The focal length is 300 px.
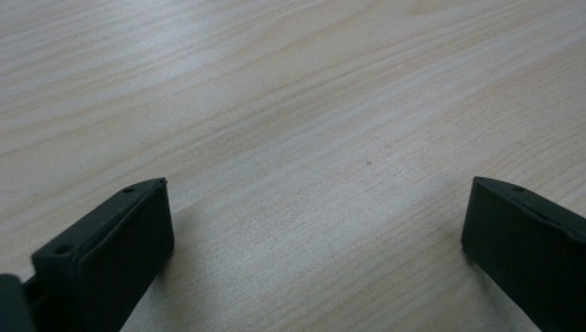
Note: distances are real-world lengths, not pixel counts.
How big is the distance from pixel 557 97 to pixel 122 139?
0.660 feet

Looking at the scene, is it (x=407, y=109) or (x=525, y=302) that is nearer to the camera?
(x=525, y=302)

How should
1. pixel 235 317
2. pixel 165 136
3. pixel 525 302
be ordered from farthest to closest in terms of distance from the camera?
pixel 165 136, pixel 235 317, pixel 525 302

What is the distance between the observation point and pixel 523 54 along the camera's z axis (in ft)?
0.511

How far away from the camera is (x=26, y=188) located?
0.116 metres

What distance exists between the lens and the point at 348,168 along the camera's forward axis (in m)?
0.123

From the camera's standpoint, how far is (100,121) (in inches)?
5.22

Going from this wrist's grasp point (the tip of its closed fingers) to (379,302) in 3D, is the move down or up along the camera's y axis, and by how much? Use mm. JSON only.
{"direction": "down", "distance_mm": 38}

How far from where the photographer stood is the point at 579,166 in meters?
0.125

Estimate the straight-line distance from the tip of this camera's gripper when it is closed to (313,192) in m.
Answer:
0.005

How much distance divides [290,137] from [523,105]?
4.35 inches

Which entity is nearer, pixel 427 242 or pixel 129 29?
pixel 427 242

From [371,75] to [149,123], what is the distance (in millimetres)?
106

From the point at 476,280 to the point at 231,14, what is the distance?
0.561 feet

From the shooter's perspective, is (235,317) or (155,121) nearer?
(235,317)

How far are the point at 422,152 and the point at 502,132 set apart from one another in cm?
4.0

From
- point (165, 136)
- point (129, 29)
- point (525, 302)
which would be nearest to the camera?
point (525, 302)

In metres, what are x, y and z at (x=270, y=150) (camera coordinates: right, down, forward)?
(-0.010, -0.007, 0.127)

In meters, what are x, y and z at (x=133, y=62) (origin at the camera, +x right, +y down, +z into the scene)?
(-0.079, -0.051, 0.148)

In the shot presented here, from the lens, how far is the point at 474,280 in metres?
0.104

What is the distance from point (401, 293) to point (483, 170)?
6.3 centimetres

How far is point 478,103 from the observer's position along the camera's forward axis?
0.459 feet

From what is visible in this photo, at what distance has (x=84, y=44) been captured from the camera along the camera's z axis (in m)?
0.155

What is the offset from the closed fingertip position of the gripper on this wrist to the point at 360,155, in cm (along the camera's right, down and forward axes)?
(1.8, -1.2, 1.2)

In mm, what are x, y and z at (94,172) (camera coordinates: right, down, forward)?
(-80, 2, 120)

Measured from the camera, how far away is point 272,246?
108mm

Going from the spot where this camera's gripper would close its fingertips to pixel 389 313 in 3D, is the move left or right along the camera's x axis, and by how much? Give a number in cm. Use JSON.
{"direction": "right", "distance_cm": 2.2}
